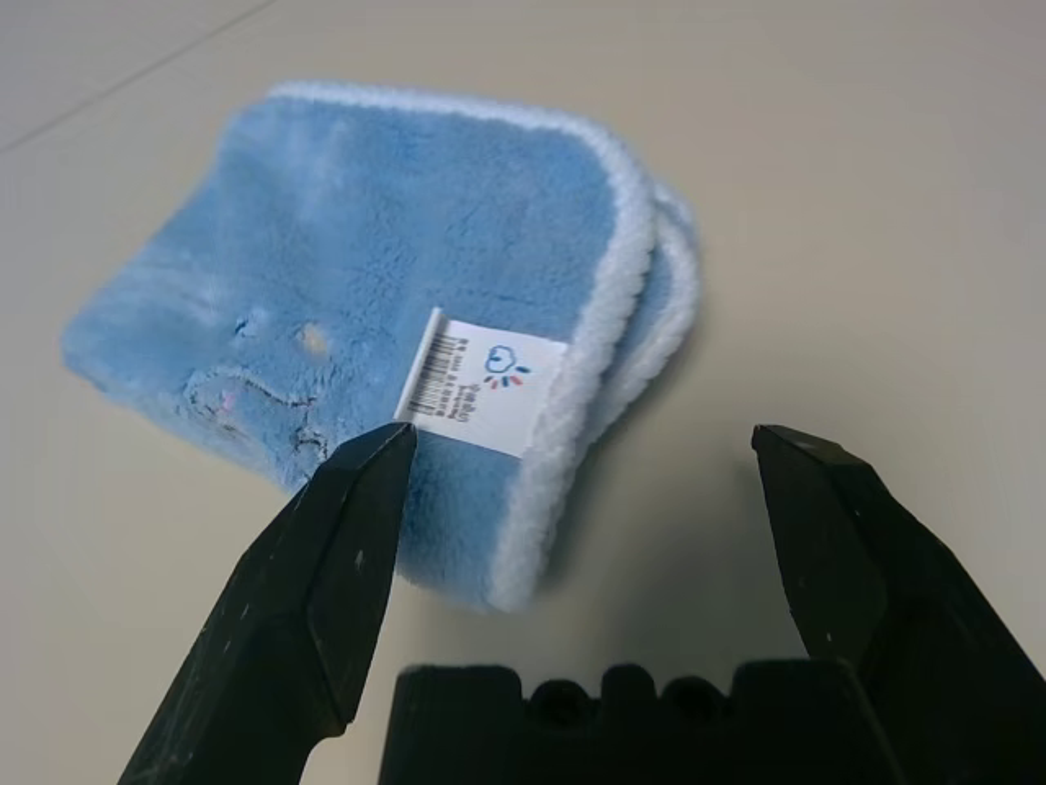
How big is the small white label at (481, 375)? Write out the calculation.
Physical span ~ 2.6 cm
Edge pixels: (463, 441), (494, 329)
Span in the image = sqrt((494 - 463)**2 + (441 - 329)**2) = 116 px
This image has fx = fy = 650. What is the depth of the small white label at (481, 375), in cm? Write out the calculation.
Distance from the camera = focal length * physical span / span in the image = 650 * 2.6 / 116 = 14.6 cm
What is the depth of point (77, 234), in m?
0.27
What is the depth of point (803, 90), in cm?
23.3
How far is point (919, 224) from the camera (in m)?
0.19
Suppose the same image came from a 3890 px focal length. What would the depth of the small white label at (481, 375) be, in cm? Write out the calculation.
Distance from the camera = focal length * physical span / span in the image = 3890 * 2.6 / 116 = 87.2 cm
